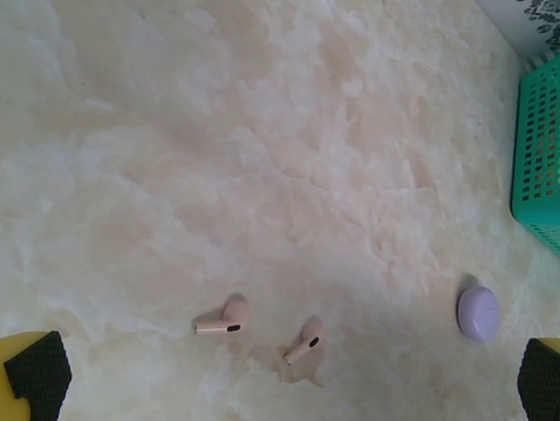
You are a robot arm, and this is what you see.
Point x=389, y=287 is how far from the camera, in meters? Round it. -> around 0.36 m
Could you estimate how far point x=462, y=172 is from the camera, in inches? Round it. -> around 18 in
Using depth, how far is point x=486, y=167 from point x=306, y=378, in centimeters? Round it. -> around 31 cm
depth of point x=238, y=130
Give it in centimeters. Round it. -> around 28 cm
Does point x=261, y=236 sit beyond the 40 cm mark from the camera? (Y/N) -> N
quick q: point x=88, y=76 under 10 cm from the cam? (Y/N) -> N
